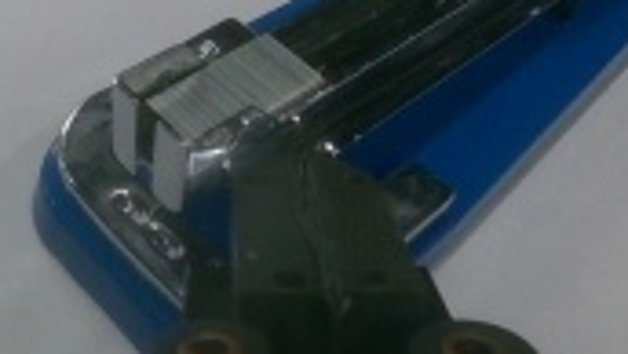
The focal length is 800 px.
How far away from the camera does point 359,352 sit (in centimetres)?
7.8

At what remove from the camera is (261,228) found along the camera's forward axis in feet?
0.284

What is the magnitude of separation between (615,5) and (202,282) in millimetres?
123

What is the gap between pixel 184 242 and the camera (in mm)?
103

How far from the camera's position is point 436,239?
0.434 feet

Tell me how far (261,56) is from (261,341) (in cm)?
5.5

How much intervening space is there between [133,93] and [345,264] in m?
0.038

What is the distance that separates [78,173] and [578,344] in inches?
3.38

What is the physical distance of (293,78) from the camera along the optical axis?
108mm

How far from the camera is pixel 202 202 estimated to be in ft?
0.312

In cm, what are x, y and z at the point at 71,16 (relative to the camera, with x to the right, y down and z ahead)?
(-5.2, -3.4, 16.3)

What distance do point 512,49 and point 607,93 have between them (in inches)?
1.27

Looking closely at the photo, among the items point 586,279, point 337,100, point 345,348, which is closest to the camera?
point 345,348

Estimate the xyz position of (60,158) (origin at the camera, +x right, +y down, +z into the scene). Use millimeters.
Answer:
(-41, -3, 122)

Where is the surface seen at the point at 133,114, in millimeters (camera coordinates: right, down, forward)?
(-24, -8, 101)

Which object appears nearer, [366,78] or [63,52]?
[366,78]

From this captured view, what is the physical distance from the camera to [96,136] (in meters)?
0.124

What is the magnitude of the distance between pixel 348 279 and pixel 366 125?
4.9cm

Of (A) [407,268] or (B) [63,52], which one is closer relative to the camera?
(A) [407,268]

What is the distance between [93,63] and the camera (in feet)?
0.512

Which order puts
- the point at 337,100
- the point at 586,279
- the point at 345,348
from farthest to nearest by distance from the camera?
1. the point at 586,279
2. the point at 337,100
3. the point at 345,348

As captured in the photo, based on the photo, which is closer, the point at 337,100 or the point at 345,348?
the point at 345,348

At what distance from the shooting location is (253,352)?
0.071 metres
